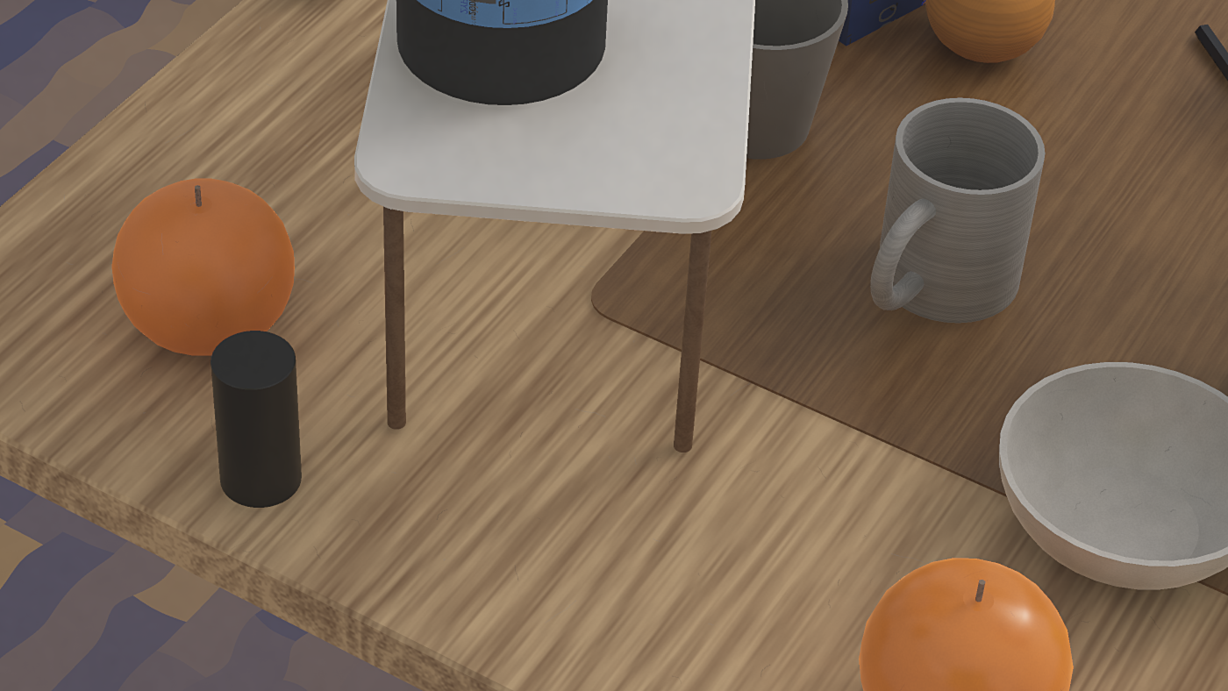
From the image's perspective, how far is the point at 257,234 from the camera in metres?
1.213

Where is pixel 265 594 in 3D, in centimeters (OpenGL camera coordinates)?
(-14.6, -10.5, -117.4)

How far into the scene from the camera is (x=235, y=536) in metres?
1.175

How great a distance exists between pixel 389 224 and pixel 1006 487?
0.277m

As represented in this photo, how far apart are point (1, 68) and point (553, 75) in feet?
5.349

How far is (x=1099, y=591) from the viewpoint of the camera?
1.174 m

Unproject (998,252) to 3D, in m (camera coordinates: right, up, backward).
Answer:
(0.173, 0.042, -1.259)

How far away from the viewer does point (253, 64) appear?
1.400 metres

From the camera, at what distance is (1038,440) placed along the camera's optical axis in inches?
47.48

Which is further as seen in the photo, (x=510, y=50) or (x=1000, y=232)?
(x=1000, y=232)

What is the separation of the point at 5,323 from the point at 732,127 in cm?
35.2

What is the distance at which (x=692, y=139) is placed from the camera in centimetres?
113.7

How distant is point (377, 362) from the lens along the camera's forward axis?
1.253 m

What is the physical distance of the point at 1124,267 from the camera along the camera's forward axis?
131.7 centimetres

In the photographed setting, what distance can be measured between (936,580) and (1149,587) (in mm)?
116

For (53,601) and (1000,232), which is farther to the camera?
(53,601)

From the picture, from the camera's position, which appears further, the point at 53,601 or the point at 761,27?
the point at 53,601
